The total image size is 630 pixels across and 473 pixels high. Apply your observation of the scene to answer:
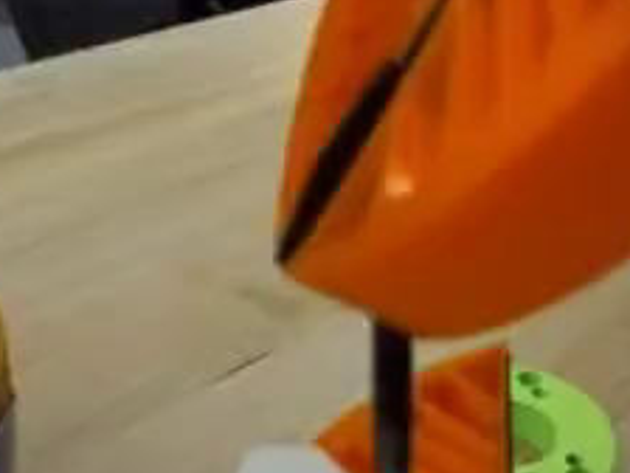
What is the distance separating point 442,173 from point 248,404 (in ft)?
1.098

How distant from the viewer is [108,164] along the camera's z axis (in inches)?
22.80

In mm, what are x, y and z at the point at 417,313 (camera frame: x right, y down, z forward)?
(10, 8, 103)

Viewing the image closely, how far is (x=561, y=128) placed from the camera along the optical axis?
0.274 ft

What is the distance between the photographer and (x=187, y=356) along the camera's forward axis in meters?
0.442

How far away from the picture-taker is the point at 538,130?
0.084m

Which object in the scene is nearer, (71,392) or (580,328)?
(71,392)

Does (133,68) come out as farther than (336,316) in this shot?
Yes

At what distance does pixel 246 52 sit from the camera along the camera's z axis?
0.724 m

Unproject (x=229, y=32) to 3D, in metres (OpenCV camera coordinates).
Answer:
(-0.056, -0.140, 0.751)

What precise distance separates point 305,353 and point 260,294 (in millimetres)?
47

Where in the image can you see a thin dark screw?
[386,395]

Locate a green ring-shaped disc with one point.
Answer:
(563,457)

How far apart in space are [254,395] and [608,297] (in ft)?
0.599

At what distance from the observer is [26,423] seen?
405 millimetres

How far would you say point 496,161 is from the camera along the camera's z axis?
86 mm

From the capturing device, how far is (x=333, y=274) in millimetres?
106

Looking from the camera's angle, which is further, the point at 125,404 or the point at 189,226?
the point at 189,226

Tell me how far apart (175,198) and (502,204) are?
0.473 meters
